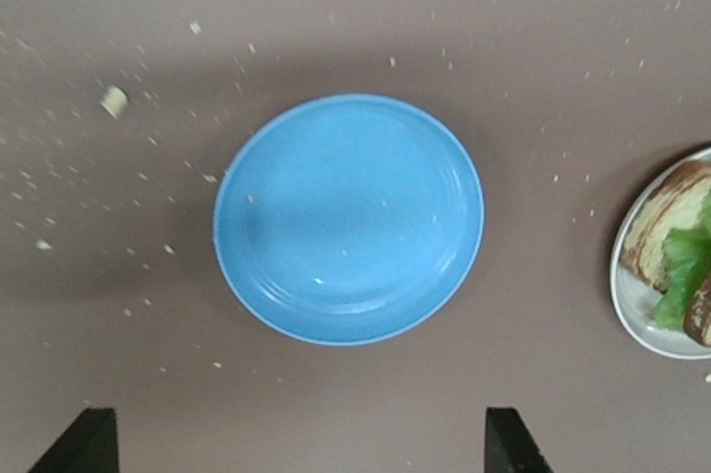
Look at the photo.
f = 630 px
lateral correction for the bread slice located at (671, 206) = Right.
distance from fingertips to the blue plate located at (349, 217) = 31 cm.
the bread slice located at (671, 206) vertical alignment error from the gripper's centerline, hand camera = Up 2 cm.
the bread slice located at (671, 206) along-axis distance ahead of gripper = 30 cm.
